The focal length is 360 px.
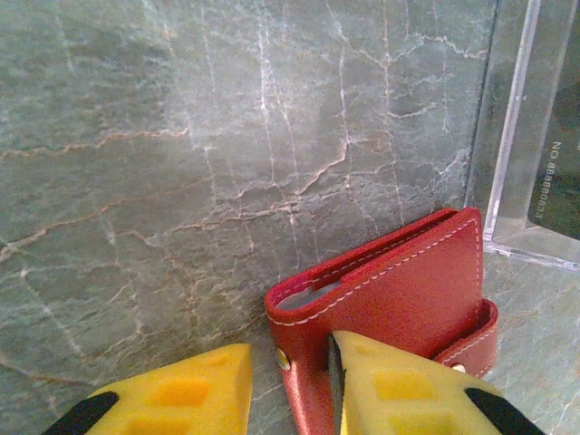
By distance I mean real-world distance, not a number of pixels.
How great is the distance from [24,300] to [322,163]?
0.234 ft

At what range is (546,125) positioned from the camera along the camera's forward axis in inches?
5.12

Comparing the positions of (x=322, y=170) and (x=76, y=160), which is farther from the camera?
(x=322, y=170)

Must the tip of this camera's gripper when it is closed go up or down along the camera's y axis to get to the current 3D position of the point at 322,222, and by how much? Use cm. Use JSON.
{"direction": "up", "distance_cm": 3.4}

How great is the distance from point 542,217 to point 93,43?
15.0cm

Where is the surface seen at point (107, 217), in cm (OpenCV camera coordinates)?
(-3.6, 0.0, 7.2)

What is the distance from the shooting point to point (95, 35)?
6.3cm

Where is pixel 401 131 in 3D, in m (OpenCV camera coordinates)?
(0.033, -0.025, 0.102)

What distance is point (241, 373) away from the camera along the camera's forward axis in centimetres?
7.9

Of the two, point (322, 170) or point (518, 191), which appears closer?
point (322, 170)

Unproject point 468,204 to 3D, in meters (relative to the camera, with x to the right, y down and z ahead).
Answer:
(0.064, -0.005, 0.124)

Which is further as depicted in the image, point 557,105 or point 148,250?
point 557,105

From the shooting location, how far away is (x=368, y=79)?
0.091m

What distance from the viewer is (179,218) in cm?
7.9

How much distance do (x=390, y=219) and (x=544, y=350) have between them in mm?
155

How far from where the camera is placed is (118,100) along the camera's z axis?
0.067 metres

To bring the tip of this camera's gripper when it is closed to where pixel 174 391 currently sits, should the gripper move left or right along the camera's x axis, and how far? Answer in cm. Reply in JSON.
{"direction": "left", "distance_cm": 2.4}

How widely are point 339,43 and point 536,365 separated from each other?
0.206 meters

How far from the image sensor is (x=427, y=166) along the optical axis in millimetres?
110

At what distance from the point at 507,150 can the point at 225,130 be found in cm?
9.3

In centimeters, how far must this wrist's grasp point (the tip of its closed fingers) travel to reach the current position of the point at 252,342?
1.1

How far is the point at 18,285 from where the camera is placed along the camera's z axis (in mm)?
68

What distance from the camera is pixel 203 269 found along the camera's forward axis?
0.085 metres

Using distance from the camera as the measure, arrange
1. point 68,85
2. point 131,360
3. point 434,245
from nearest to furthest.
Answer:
1. point 68,85
2. point 131,360
3. point 434,245

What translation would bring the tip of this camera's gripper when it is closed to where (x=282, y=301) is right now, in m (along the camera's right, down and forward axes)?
(-0.002, -0.013, -0.001)

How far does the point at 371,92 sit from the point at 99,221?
0.072 m

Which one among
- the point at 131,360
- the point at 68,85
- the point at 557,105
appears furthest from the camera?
the point at 557,105
